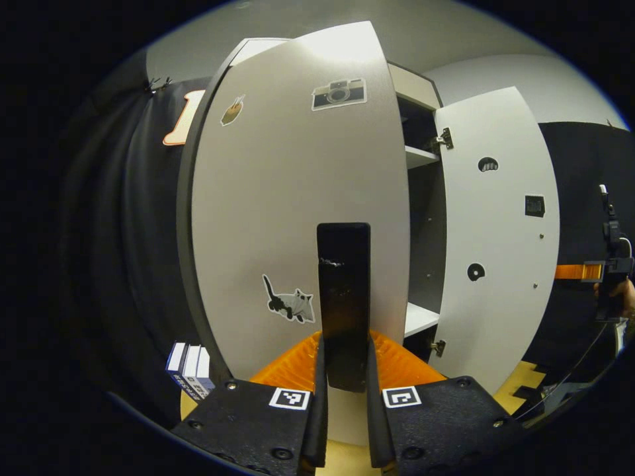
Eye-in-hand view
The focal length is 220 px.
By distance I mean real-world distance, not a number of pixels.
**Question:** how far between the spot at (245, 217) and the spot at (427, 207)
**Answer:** 45.0 centimeters

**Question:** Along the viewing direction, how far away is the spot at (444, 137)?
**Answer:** 37.3 centimeters

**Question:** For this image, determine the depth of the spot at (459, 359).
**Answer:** 33.7 centimeters

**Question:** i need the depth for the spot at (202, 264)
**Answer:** 21.3 centimeters

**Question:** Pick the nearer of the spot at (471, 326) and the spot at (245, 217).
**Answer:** The spot at (245, 217)

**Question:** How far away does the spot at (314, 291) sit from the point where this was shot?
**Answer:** 15.2 centimeters

